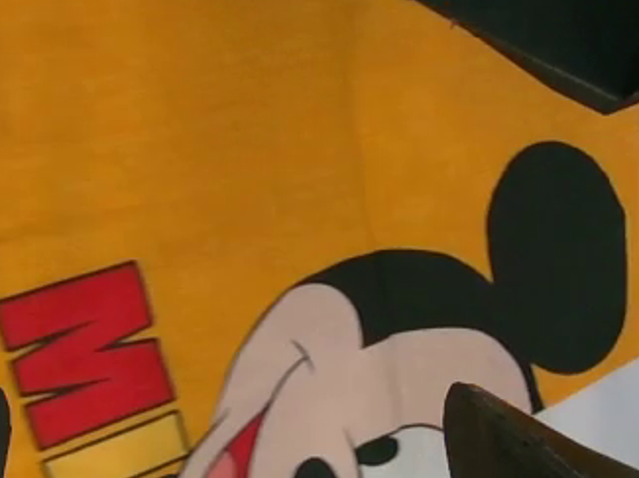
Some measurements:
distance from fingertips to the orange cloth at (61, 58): 253 mm
